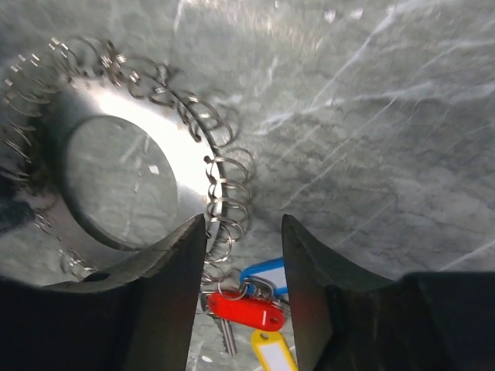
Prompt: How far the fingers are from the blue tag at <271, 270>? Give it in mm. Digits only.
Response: 43

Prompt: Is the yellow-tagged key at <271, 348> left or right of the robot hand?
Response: right

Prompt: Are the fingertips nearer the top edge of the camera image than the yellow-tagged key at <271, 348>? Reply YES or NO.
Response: YES

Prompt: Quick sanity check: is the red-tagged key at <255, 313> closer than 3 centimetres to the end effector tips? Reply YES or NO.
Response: NO

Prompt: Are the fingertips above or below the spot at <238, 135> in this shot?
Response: below

